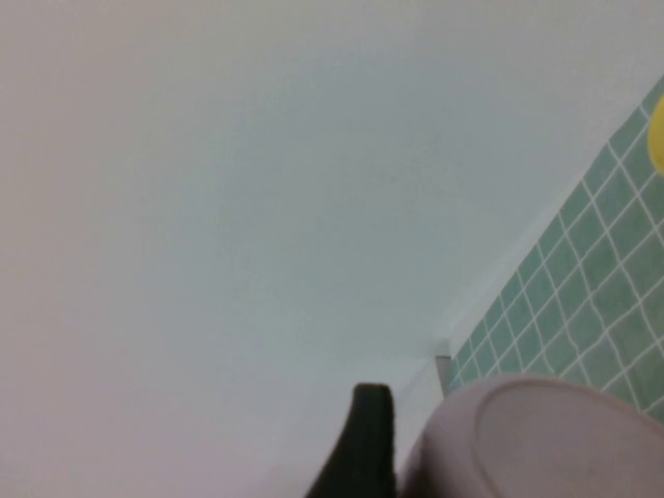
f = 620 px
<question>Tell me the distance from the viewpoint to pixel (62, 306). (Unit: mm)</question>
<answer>Approx. 756 millimetres</answer>
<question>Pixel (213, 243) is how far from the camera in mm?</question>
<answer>Approx. 677 millimetres</answer>
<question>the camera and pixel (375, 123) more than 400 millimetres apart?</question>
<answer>Yes</answer>
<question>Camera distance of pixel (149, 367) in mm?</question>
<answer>Approx. 894 millimetres</answer>
